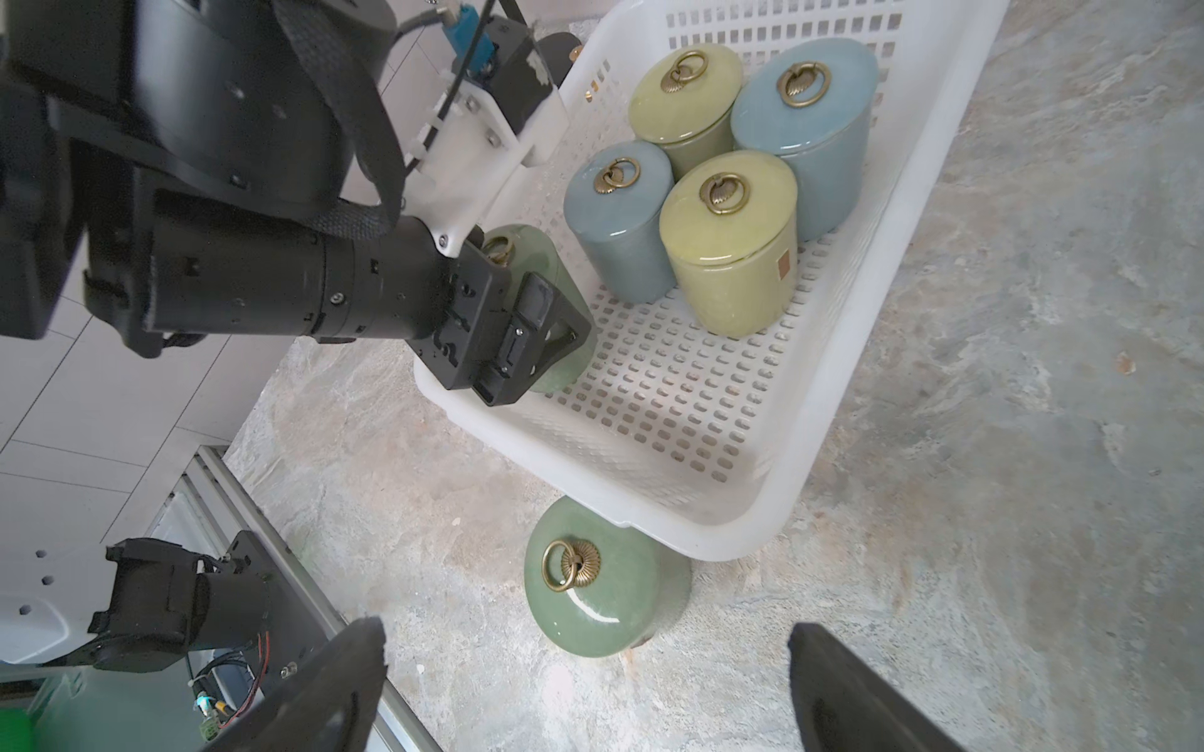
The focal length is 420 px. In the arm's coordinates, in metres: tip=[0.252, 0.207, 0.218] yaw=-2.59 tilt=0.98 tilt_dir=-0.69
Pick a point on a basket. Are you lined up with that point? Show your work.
Basket: at (717, 541)
Going straight down, the gripper lands at: (728, 620)
Gap right in the image ≈ 0.015 m (measured parallel to the ground, though from here the point appears left of the landing spot)
Gap up in the image ≈ 0.031 m
Image right, in the arm's axes = (cos(yaw), sin(yaw)) = (cos(-2.59), sin(-2.59)) = (-0.852, -0.524)
Image up, in the arm's axes = (-sin(yaw), cos(yaw)) = (0.524, -0.852)
Move = gap right × image right + gap up × image up = 0.015 × (-0.852, -0.524) + 0.031 × (0.524, -0.852) = (0.003, -0.034) m
Goal = tip + move = (0.252, 0.207) + (0.003, -0.034) = (0.255, 0.173) m
Length of the move = √(0.003² + (-0.034)²) = 0.034 m
Lined up (within 0.02 m)? 0.034 ≥ 0.02, so no
